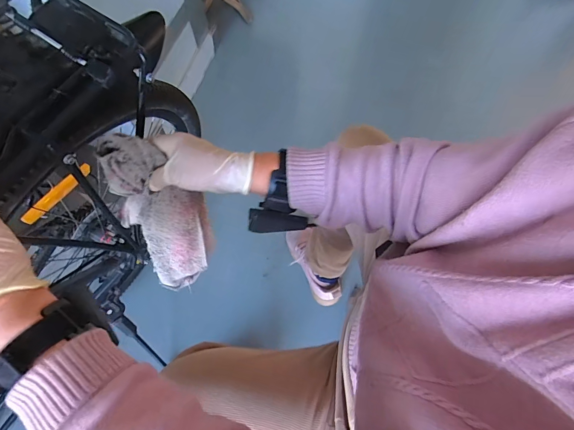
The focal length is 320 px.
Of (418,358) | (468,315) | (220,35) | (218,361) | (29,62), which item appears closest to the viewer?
(468,315)

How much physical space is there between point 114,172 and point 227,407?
1.015 ft

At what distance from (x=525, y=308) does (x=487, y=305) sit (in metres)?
0.021

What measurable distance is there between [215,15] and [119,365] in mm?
1628

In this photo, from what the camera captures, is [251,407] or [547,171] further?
[251,407]

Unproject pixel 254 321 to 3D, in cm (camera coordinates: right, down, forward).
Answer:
(-9.4, 30.8, 93.4)

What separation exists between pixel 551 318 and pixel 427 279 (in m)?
0.085

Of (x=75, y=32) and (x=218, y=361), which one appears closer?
(x=75, y=32)

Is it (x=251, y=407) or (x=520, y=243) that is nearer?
(x=520, y=243)

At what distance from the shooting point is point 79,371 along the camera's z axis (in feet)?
0.721

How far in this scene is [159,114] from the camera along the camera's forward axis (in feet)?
1.941

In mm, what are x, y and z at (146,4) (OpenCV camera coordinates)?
(-407, -610, 938)

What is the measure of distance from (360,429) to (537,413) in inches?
5.97

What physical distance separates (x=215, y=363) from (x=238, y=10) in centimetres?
167.8

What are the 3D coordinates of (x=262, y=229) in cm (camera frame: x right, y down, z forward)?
(-2.9, 1.8, 38.8)

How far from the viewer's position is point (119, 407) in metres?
0.216

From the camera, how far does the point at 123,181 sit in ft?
1.218

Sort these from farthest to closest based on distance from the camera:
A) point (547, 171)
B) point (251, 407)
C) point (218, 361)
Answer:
1. point (218, 361)
2. point (251, 407)
3. point (547, 171)

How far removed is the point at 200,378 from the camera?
1.335 feet

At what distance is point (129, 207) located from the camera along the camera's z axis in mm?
422

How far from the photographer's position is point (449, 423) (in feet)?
0.643

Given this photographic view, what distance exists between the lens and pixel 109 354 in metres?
0.243

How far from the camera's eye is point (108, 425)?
0.674 feet
